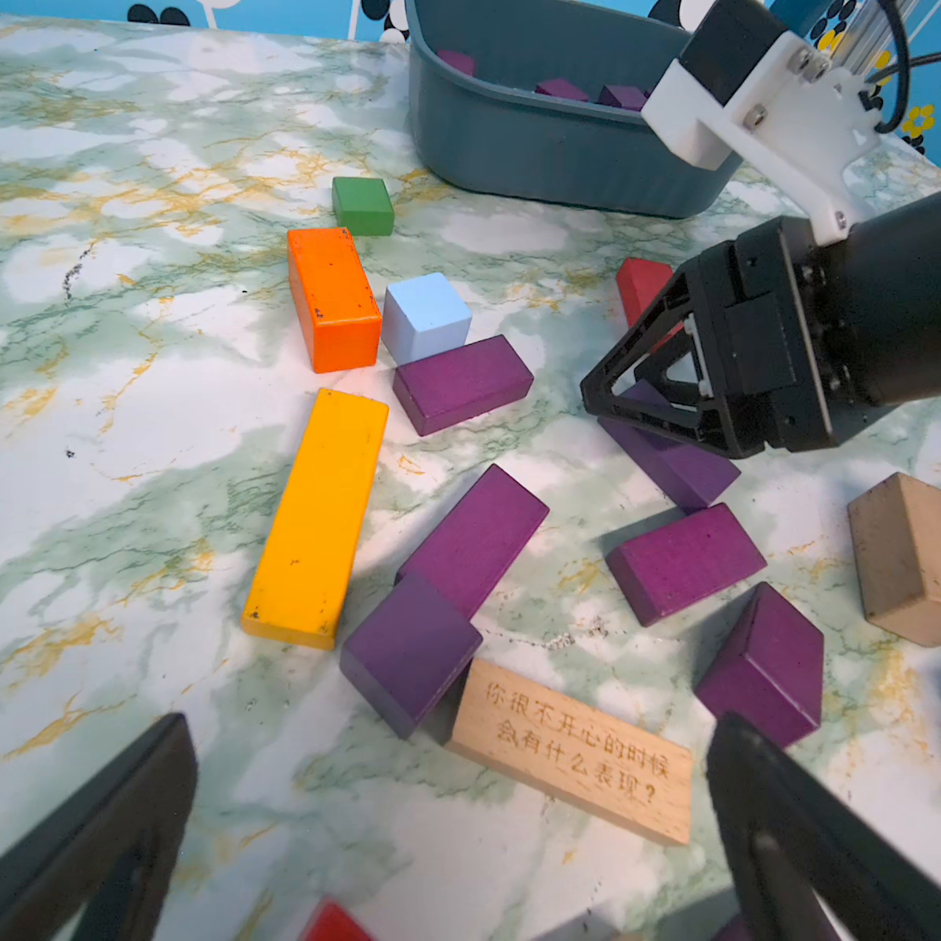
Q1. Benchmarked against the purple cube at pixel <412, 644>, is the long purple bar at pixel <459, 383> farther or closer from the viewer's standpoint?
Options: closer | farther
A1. farther

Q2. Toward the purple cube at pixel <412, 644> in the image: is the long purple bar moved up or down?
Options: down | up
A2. down

